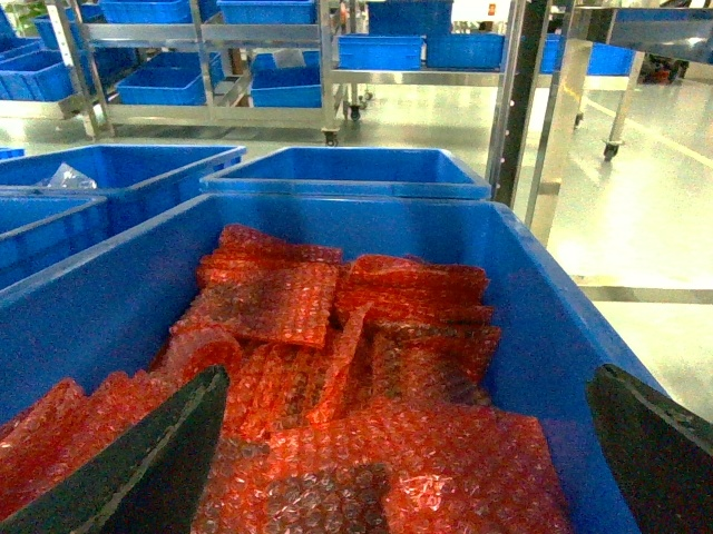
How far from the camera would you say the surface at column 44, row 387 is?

27.2 cm.

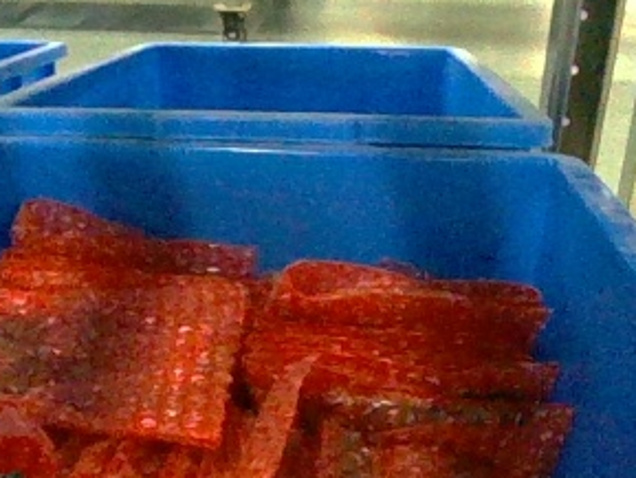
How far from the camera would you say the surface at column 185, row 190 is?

51.7 cm.

